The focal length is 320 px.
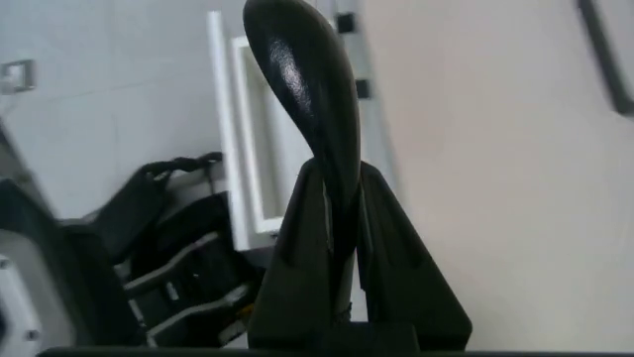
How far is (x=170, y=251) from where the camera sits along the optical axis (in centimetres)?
81.1

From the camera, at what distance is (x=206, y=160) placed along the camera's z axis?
0.83 m

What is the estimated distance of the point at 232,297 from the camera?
31.16 inches

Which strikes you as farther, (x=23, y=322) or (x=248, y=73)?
(x=248, y=73)

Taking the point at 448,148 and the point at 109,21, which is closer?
the point at 448,148

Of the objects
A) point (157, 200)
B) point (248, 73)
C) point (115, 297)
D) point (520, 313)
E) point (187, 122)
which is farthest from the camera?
point (187, 122)

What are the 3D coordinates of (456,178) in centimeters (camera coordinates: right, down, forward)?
(9.4, 0.0, 21.3)

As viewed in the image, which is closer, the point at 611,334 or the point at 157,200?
the point at 611,334

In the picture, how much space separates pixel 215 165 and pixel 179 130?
335 millimetres

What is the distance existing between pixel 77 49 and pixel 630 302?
1569 millimetres

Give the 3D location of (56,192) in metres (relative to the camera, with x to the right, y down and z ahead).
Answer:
(-0.883, 0.052, 1.094)

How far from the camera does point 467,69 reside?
228 millimetres

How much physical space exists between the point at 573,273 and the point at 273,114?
1.716 feet

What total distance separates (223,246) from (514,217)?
723 mm

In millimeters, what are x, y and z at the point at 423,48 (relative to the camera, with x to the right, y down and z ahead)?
(77, -92, 229)

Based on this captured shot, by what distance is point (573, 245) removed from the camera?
0.21 m

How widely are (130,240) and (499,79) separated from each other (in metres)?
0.83

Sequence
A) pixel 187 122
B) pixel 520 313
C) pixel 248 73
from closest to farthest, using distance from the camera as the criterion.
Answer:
pixel 520 313, pixel 248 73, pixel 187 122

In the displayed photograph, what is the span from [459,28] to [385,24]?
0.178ft

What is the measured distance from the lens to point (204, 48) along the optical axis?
3.583 feet

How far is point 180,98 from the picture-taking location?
42.82 inches

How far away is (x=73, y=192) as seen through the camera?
1.09 m

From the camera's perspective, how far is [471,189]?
212mm
